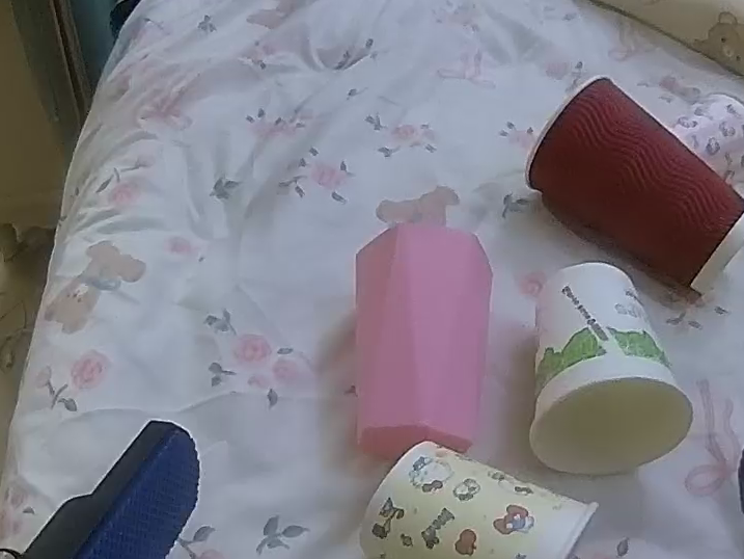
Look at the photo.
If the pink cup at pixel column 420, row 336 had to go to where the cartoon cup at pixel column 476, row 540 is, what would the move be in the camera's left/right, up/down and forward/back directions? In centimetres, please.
2.3 centimeters to the right; 6.2 centimeters down; 6.7 centimeters back.

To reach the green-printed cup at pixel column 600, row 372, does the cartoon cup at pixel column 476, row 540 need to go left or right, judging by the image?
Right.

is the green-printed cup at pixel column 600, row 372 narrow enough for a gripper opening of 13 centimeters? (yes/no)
Yes.

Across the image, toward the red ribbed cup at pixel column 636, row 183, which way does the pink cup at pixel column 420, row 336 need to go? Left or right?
Right.

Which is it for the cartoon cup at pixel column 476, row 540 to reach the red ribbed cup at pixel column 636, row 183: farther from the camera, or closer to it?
Farther.

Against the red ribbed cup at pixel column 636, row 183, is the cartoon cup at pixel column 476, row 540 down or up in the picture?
Down.

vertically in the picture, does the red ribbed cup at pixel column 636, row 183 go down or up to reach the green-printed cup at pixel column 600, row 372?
Down.

